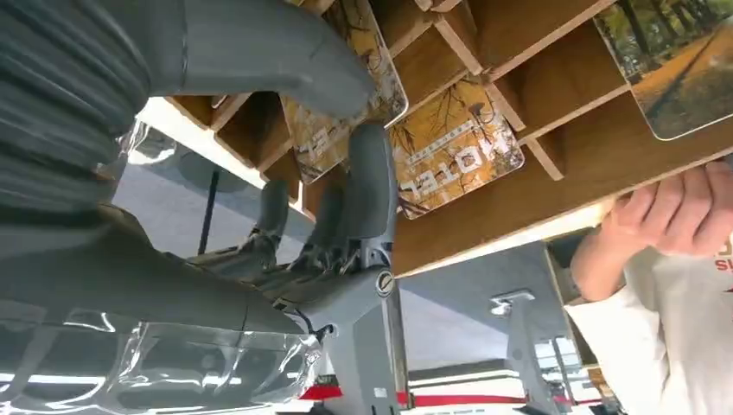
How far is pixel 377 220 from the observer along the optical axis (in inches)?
5.12

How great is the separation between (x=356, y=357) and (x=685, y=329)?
928 mm

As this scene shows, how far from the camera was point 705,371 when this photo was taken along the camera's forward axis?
2.005 ft

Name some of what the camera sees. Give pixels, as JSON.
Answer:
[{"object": "yellow-brown card", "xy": [315, 139]}]

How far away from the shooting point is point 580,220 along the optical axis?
1.464 feet

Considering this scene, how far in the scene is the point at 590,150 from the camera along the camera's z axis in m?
0.137

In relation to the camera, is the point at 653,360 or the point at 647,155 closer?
the point at 647,155

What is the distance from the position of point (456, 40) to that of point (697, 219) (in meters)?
0.343

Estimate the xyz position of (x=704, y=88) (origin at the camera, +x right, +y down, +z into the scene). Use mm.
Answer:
(91, -33, 100)

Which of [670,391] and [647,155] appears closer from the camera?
[647,155]

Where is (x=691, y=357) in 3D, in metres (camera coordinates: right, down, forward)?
(0.547, 0.249, 0.627)

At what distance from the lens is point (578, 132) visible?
141 millimetres

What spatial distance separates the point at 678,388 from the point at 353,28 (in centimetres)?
82.1

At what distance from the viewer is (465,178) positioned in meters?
0.143

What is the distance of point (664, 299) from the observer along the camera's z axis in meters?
0.677

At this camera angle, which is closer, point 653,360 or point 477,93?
point 477,93

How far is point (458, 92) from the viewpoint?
139mm

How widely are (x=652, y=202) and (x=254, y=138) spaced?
1.221 ft
